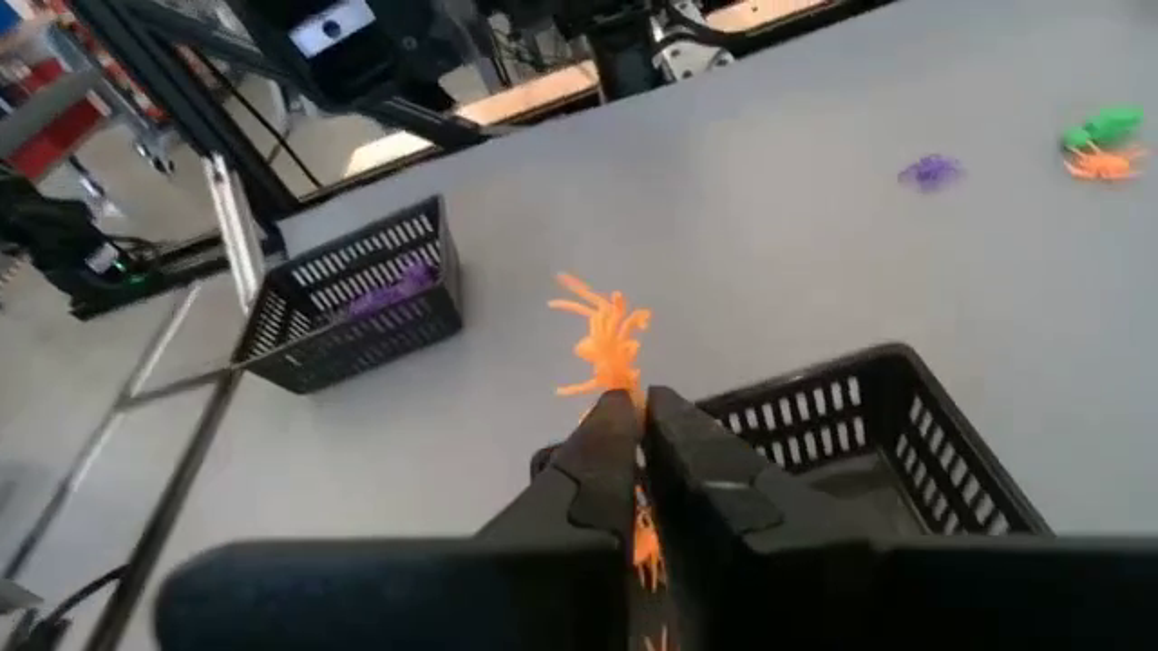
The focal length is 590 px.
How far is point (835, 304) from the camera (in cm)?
30.9
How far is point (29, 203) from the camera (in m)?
0.548
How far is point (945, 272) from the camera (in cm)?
30.0
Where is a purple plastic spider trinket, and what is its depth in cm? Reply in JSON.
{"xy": [934, 170], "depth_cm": 34.9}
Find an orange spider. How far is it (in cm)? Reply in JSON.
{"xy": [1095, 165], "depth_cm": 31.1}
